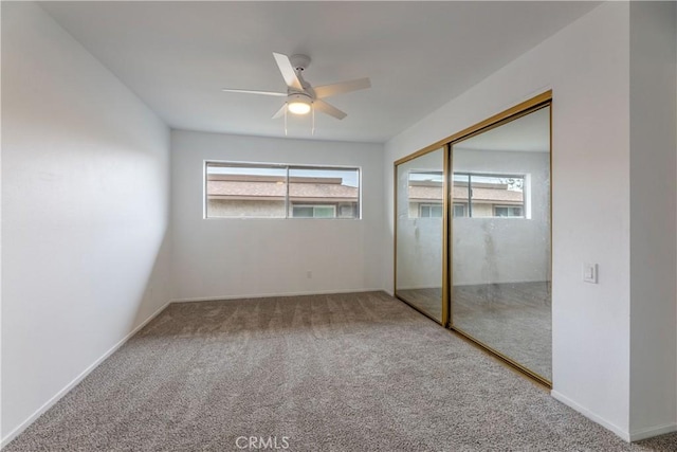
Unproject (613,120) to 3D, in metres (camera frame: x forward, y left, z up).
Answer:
(1.71, -1.61, 0.62)

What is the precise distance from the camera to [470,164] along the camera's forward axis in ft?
10.2

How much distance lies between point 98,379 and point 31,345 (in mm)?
690

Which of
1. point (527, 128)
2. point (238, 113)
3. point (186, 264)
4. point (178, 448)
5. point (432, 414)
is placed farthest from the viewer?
point (186, 264)

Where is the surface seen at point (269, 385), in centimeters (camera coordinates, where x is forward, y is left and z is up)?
(221, 52, -121)

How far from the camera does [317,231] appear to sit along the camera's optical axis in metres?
4.89

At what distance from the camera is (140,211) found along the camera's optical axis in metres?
3.29

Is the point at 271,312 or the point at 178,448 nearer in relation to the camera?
the point at 178,448

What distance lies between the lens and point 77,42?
85.5 inches

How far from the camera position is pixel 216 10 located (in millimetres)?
1822

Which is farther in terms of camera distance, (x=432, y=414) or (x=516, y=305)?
(x=516, y=305)

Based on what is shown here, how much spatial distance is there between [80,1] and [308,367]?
9.71 feet

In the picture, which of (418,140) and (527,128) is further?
(418,140)

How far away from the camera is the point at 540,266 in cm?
232

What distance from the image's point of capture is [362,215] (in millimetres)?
5062

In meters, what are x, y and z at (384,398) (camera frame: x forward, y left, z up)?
(2.05, -0.32, -1.21)

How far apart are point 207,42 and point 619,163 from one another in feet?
9.22

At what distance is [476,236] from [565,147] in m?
1.23

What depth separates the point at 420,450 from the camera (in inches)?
63.0

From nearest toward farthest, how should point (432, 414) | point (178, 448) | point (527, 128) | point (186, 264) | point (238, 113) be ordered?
point (178, 448)
point (432, 414)
point (527, 128)
point (238, 113)
point (186, 264)

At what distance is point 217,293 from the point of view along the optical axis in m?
4.57

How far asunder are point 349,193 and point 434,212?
1788 mm

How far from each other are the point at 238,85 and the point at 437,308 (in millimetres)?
3341
